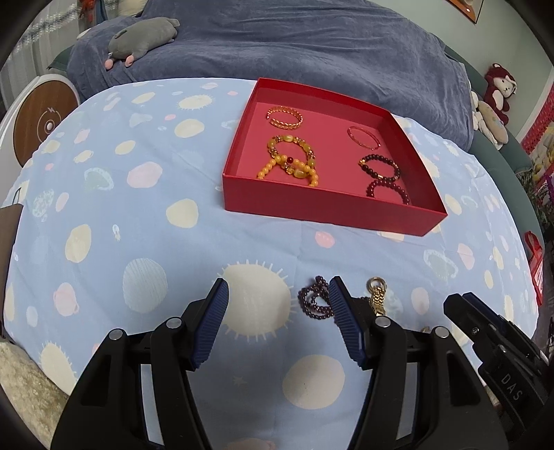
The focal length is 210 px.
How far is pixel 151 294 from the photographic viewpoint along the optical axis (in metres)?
0.15

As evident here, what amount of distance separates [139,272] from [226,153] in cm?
16.8

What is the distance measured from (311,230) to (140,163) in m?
0.22

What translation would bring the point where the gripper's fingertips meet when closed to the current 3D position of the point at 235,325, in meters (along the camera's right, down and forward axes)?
(-0.032, 0.042, 0.018)

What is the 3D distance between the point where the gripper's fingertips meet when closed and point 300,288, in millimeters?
50

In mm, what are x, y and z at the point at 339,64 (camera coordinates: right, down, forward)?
(282, -726, 734)

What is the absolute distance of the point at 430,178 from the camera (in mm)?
215

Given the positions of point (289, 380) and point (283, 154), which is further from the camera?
point (283, 154)

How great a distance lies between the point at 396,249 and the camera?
0.21 meters

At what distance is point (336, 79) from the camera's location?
69.3 cm

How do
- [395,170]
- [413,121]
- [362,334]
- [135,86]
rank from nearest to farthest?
[362,334] < [395,170] < [135,86] < [413,121]

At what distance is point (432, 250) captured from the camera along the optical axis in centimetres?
21.6

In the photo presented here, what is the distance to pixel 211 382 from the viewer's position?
0.12m

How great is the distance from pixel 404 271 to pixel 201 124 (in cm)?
32.6

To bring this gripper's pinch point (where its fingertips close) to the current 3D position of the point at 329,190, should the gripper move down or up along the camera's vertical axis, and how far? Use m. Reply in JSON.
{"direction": "up", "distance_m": 0.063}

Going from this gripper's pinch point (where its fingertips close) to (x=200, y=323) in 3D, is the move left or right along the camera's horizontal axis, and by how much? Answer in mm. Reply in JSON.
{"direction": "left", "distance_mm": 32}

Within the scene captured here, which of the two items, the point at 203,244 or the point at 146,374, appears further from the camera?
the point at 203,244

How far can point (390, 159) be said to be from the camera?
301 mm

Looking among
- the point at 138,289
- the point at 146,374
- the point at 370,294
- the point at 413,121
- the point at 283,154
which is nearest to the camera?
the point at 146,374

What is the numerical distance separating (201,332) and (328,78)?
0.92 metres

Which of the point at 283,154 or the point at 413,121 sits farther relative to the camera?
the point at 413,121

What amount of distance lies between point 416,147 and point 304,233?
34.1 centimetres

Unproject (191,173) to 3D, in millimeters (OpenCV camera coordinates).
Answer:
(-95, -58, 220)

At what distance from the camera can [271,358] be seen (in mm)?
139

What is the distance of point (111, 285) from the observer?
142mm

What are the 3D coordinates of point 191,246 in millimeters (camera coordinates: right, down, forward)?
(-76, 18, 177)

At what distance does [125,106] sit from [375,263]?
19.31 inches
